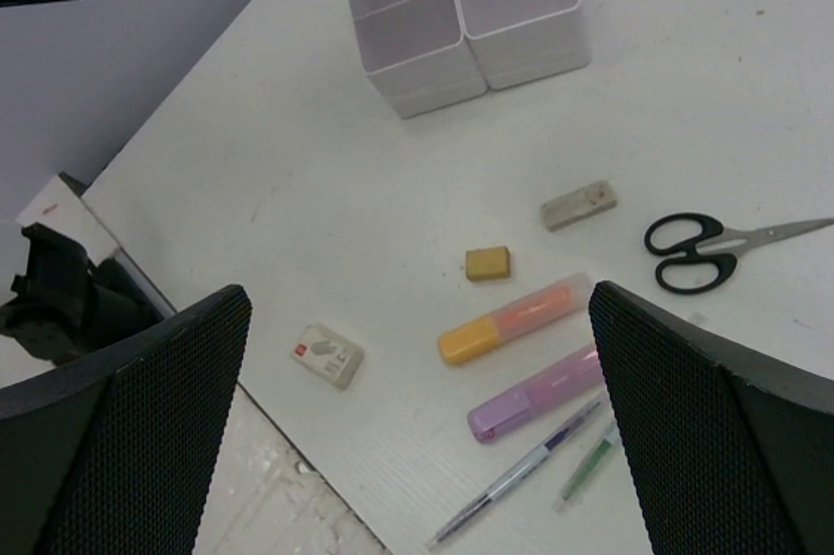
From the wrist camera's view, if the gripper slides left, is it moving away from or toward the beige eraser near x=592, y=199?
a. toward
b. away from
b
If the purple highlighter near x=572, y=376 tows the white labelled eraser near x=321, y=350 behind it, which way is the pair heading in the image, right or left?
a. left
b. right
b
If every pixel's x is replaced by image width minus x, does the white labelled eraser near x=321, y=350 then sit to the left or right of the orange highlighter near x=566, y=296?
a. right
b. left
a
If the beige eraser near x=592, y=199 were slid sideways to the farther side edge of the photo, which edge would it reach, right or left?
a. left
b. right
a
